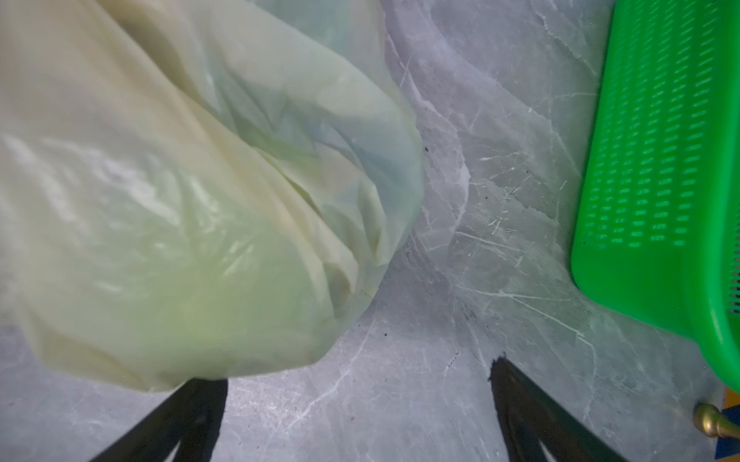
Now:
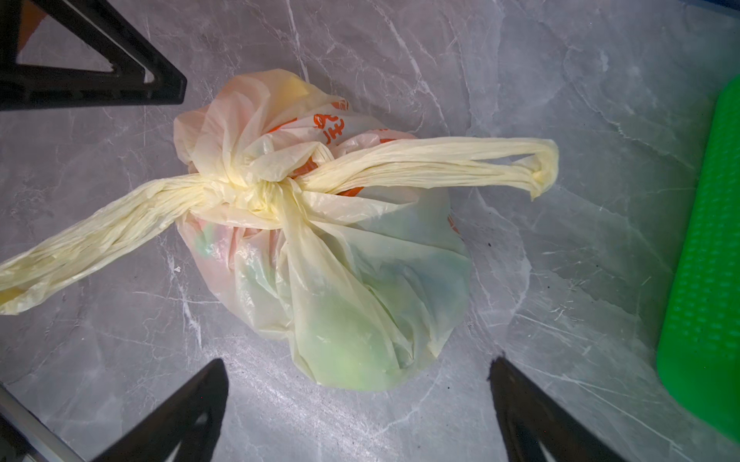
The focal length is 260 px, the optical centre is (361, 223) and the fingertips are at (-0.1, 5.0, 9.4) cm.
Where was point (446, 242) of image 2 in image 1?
[399, 97]
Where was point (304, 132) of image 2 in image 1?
out of view
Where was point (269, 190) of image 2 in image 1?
out of view
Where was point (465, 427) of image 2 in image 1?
[406, 375]
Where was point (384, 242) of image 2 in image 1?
[288, 42]
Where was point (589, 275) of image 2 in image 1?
[521, 182]
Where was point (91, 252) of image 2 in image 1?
out of view
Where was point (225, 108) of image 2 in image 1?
out of view
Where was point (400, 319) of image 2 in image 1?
[337, 217]
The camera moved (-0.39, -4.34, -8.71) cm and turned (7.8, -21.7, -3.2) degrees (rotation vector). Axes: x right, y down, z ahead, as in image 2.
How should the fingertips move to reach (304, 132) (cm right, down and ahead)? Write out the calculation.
Same point in image 1: out of view, so can't triangulate
Depth ≈ 18.5 cm
Right of the camera ≈ -4.0 cm
Down from the camera ≈ -6.1 cm
Offset = (right, down, depth) − fingertips = (-4.0, -6.1, 18.5) − (-0.1, 5.0, 9.4) = (-3.9, -11.1, 9.1) cm
Would the fingertips close on that exact spot? no
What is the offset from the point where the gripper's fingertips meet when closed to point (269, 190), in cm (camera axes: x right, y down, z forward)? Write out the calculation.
Same point in image 1: out of view, so can't triangulate
Depth ≈ 16.2 cm
Right of the camera ≈ -5.7 cm
Down from the camera ≈ -1.9 cm
Offset = (right, down, depth) − fingertips = (-5.7, -1.9, 16.2) − (-0.1, 5.0, 9.4) = (-5.6, -6.9, 6.8) cm
Would the fingertips close on that exact spot? no
